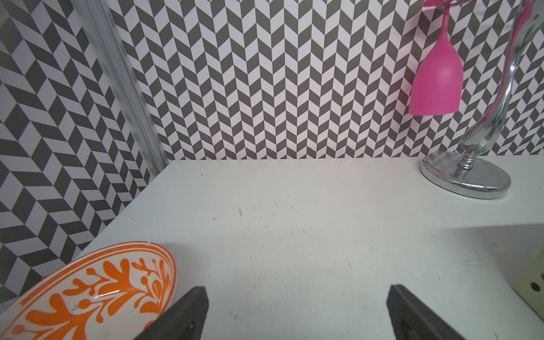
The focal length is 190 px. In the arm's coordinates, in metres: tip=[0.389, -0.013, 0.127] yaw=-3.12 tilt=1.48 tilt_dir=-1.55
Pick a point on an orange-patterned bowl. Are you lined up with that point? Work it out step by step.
Orange-patterned bowl: pixel (88, 289)
Where the gripper would land if lowered straight down: below the image
Offset right in the image: about -0.202 m
Offset up in the image: about 0.055 m
Image right, in the arm's axes = (cos(yaw), sin(yaw)) = (cos(-3.12), sin(-3.12)) = (-1.000, -0.022)
Image up, in the arm's axes = (-sin(yaw), cos(yaw)) = (0.022, -1.000)
Move = offset right * image right + offset up * image up = -0.202 * (-1.000, -0.022) + 0.055 * (0.022, -1.000) = (0.203, -0.051) m
Target = tip + move = (0.389, -0.013) + (0.203, -0.051) = (0.592, -0.064) m
Distance to move = sqrt(0.203^2 + (-0.051)^2) = 0.209 m
Lined up (within 0.02 m)? 0.209 >= 0.02, so no
